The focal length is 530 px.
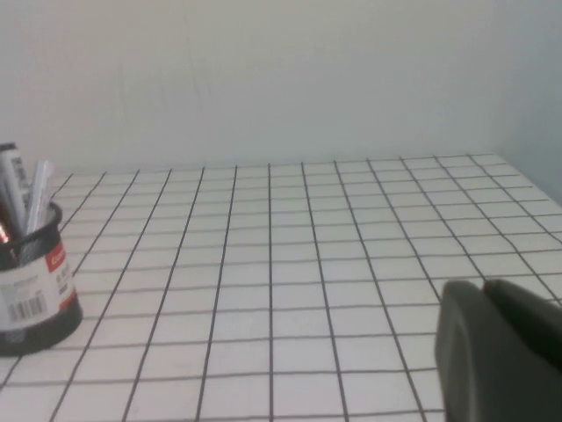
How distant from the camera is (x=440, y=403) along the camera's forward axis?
1.136ft

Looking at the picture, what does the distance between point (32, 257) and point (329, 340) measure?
0.230 meters

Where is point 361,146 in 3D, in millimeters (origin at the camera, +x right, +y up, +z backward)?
(126, 102, -765)

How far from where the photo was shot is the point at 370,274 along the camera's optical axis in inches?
19.29

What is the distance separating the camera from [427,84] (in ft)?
2.372

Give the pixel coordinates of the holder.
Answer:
(34,280)

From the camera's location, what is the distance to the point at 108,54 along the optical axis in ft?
2.336

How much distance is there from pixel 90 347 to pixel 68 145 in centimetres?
43.8

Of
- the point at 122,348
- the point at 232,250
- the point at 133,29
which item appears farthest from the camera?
the point at 133,29

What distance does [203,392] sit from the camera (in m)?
0.367

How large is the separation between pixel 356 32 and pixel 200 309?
0.433 metres

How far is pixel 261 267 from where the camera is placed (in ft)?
1.684

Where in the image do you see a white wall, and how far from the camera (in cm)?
[264, 79], 72.3 cm

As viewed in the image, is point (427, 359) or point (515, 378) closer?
point (515, 378)

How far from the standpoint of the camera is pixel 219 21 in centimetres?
68.9

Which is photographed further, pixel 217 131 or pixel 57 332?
pixel 217 131

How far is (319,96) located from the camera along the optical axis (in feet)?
2.404

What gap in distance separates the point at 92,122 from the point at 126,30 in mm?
140

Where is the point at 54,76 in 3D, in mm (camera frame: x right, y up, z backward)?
(-299, 191, -728)
